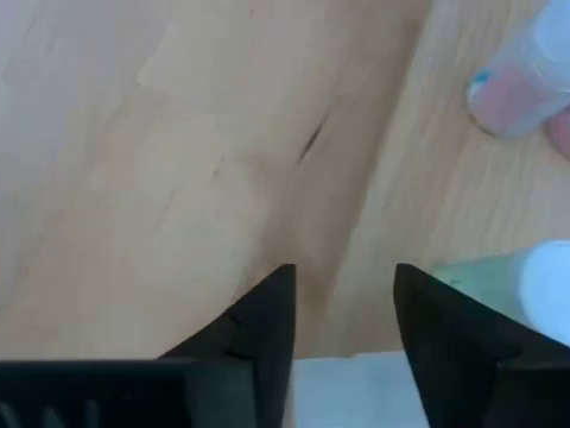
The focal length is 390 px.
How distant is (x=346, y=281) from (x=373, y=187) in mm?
41

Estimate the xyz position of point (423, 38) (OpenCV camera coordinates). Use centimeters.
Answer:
(6.5, -8.2, 17.6)

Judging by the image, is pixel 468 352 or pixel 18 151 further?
pixel 18 151

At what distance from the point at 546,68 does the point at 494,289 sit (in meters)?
0.081

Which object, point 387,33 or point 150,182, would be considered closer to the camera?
point 150,182

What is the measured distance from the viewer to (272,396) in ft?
0.248

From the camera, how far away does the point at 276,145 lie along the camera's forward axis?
0.208m

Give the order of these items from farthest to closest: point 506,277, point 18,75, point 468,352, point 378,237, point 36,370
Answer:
point 18,75
point 378,237
point 506,277
point 468,352
point 36,370

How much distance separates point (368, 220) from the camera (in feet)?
0.517

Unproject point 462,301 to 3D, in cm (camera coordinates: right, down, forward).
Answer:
(3.7, 1.8, 7.7)

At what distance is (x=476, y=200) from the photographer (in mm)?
163

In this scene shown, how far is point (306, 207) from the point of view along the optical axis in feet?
0.665

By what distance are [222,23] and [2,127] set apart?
0.126 m

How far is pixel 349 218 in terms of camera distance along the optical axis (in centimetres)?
20.3

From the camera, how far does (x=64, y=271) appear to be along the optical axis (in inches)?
7.46

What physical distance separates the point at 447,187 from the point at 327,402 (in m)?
0.101

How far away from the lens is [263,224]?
0.200 metres
